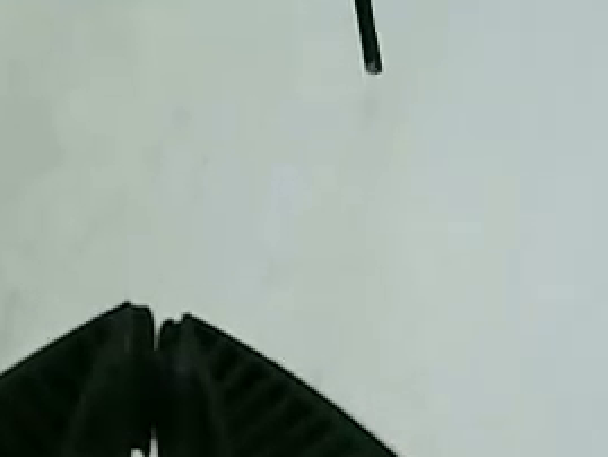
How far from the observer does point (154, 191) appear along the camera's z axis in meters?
0.326

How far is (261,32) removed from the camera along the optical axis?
14.06 inches

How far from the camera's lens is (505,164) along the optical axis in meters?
0.381

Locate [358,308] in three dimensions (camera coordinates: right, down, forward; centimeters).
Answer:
(1.8, 2.7, 34.3)

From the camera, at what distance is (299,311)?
335 mm

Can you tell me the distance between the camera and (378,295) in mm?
347

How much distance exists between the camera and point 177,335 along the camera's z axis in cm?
11.8

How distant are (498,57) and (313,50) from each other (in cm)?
7.6

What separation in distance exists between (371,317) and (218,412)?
240mm

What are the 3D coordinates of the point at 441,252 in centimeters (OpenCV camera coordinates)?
(4.8, 0.8, 36.1)

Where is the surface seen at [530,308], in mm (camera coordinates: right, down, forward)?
(79, 28, 368)

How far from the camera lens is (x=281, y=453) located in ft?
0.327

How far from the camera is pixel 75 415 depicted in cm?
10.1

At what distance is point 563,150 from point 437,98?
0.054 metres

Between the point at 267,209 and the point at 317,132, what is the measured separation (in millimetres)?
35

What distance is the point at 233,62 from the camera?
1.148 ft

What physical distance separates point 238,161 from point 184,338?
0.742 feet

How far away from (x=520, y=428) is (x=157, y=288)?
134 mm
